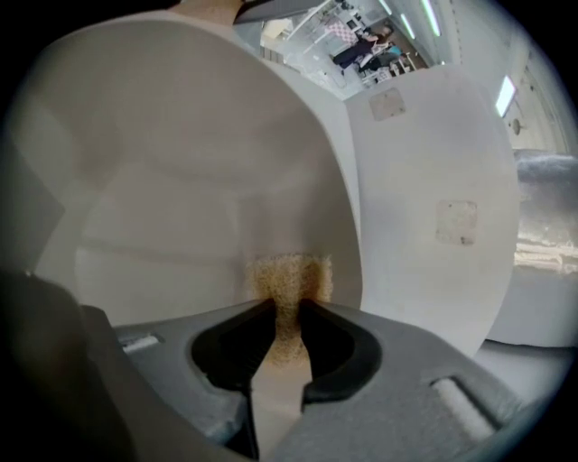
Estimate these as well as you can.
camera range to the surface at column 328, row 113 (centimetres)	14.8
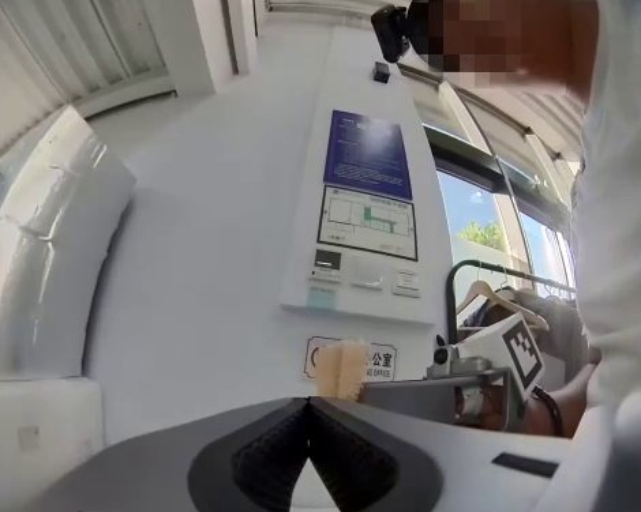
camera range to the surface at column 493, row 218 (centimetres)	131.5
